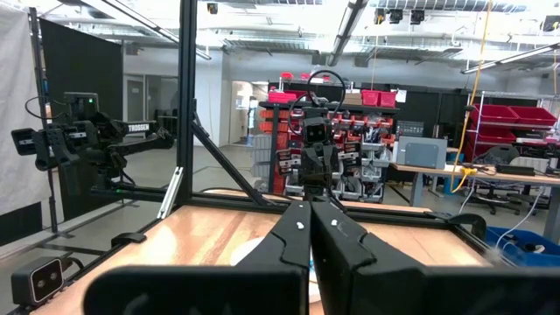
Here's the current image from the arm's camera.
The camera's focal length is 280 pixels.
(1) What's the distance to the spot at (232, 146) from the camera position? Roughly is fine. Don't use digits.
Solution: Four hundred seventy-four centimetres.
(2) I need to know which is nearer the camera, the spot at (527, 48) or the spot at (59, 226).
Solution: The spot at (59, 226).
(3) Would you say the spot at (103, 82) is behind the spot at (493, 97), depth-wise, from the camera's view?
Solution: No.
